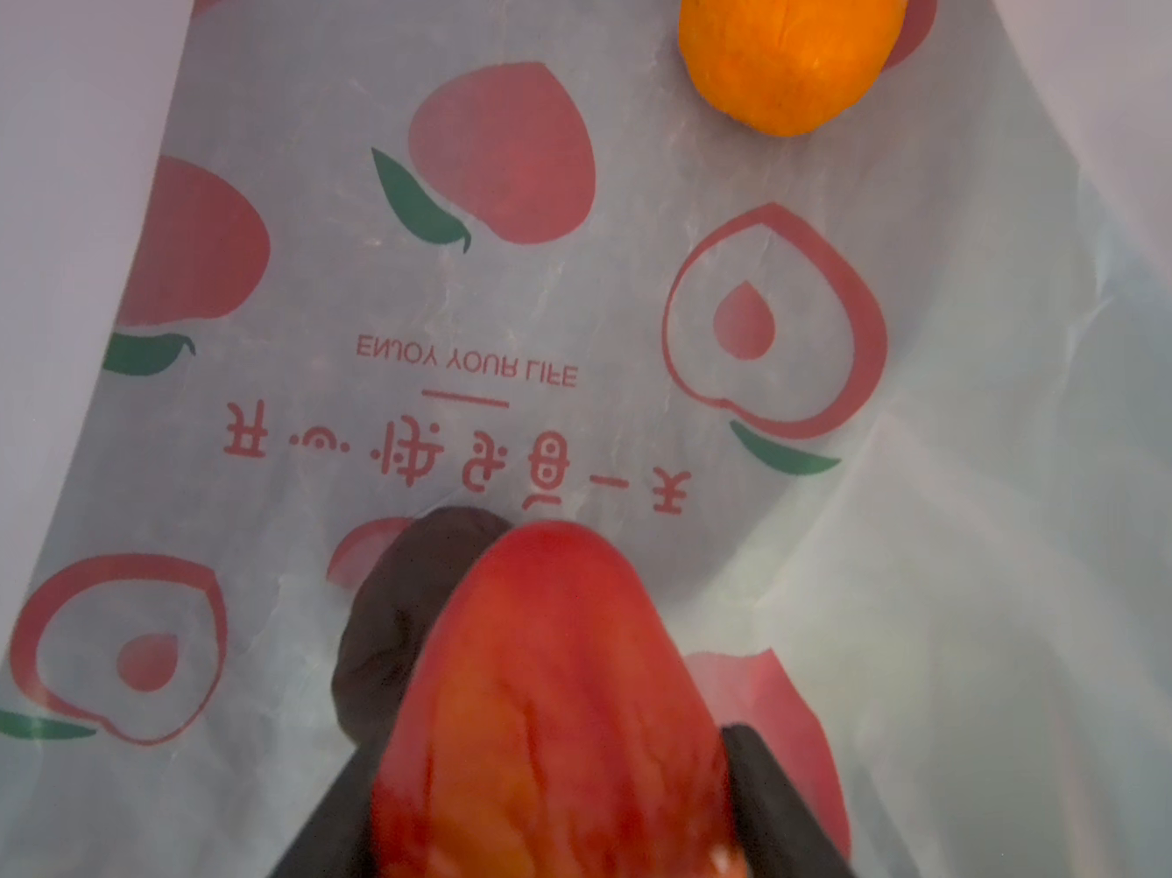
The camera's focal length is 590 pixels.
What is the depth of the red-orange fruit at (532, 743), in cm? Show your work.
Physical span ≈ 4.5 cm
Endpoints: (389, 743), (721, 743)
Span in the image = 721 − 389 = 332 px
Depth = focal length × physical span ÷ span in the image = 590 × 4.5 ÷ 332 = 8.0 cm
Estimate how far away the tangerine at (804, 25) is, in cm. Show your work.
Physical span ≈ 5.6 cm
Endpoints: (679, 25), (903, 25)
Span in the image = 903 − 679 = 224 px
Depth = focal length × physical span ÷ span in the image = 590 × 5.6 ÷ 224 = 14.8 cm
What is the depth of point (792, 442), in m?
0.18
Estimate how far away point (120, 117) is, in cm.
17.9
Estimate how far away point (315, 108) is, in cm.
18.0
